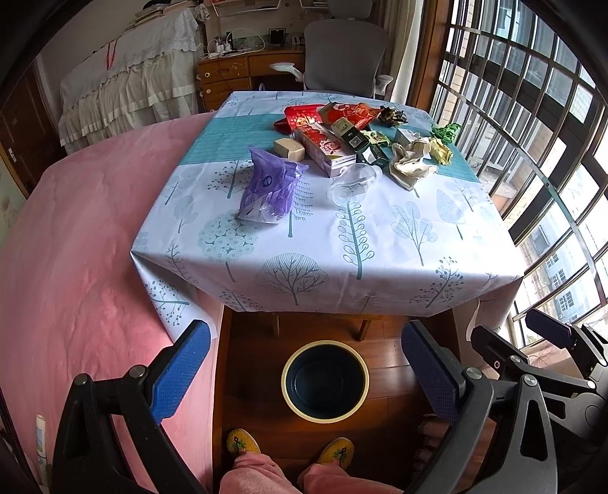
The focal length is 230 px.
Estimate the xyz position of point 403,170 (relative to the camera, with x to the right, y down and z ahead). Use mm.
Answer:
(176, -153, 364)

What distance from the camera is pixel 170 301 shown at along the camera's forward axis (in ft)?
1.167

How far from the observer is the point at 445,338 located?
84.6 centimetres

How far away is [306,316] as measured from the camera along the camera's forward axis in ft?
3.022

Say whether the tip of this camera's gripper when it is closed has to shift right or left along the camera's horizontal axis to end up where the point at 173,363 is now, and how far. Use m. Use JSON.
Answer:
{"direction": "left", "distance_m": 0.050}

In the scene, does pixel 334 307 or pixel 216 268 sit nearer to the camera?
pixel 216 268

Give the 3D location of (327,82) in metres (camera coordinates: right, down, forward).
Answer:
(0.144, -1.032, 1.093)

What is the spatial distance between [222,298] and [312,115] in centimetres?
43.0

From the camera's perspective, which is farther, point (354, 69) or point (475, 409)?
point (354, 69)

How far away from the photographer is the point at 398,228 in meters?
0.316

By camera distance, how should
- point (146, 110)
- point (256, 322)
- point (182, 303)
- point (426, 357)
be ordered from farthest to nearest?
1. point (146, 110)
2. point (256, 322)
3. point (182, 303)
4. point (426, 357)

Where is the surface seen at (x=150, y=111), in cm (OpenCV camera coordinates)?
(-108.0, -102.8, 115.1)

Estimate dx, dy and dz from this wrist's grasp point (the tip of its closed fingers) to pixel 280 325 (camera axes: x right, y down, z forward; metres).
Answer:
(-0.089, 0.234, 0.767)

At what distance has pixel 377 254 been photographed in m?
0.292

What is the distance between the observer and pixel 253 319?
90.8 centimetres

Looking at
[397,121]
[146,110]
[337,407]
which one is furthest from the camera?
[146,110]

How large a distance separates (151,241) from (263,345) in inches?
26.21

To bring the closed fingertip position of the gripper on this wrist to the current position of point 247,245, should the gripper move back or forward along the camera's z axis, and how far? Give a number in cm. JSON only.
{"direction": "forward", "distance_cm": 16.6}

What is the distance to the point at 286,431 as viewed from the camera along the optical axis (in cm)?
67.4

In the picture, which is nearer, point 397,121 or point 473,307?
point 397,121

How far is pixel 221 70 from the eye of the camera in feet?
3.523

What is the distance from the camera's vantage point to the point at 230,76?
3.678 ft

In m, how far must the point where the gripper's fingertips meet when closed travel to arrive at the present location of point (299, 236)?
0.185

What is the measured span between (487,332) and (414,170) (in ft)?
1.040

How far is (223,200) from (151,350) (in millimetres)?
306

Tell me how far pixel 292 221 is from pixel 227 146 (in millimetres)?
260

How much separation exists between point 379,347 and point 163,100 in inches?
75.53
